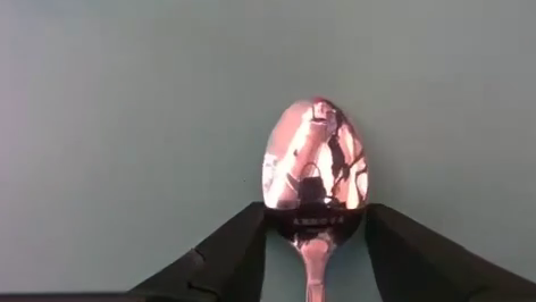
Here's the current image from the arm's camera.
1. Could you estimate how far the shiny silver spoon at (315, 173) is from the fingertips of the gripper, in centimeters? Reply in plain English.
The separation between the fingertips and the shiny silver spoon at (315, 173) measures 2.1 cm.
